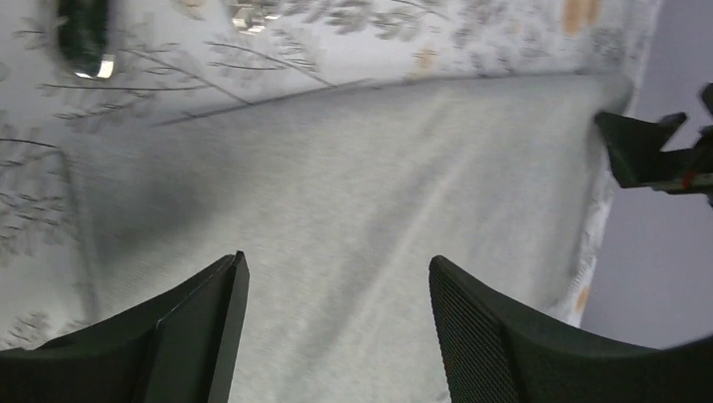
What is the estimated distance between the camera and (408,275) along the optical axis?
10.88 inches

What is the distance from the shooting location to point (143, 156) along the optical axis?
5.62 inches

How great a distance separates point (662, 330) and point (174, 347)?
0.757m

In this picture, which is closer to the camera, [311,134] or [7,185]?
[7,185]

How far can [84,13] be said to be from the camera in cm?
12.1

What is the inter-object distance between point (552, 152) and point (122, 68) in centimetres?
36.0

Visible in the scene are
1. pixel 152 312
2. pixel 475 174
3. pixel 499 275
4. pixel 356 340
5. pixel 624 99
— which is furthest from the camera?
pixel 624 99

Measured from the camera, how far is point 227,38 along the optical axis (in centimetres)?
15.3

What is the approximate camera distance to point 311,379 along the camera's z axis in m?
0.234

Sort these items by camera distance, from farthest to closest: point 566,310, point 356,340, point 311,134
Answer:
1. point 566,310
2. point 356,340
3. point 311,134

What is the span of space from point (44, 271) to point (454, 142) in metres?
0.223

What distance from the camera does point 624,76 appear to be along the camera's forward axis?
47.8cm

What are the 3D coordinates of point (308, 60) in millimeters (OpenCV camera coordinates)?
(-20, -59, 180)

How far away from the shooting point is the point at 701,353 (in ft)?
0.133

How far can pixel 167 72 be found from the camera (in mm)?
141

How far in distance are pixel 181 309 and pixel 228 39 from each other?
0.103 meters

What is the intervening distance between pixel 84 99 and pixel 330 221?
0.390 ft

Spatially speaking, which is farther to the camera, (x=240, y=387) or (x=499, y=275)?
(x=499, y=275)

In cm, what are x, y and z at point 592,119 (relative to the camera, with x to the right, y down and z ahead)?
(23.8, -8.3, 43.9)

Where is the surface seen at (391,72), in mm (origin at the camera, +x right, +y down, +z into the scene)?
(18, -65, 218)

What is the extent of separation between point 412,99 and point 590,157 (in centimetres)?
32.1

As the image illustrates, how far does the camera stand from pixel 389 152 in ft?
0.762

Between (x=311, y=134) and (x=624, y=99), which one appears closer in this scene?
(x=311, y=134)
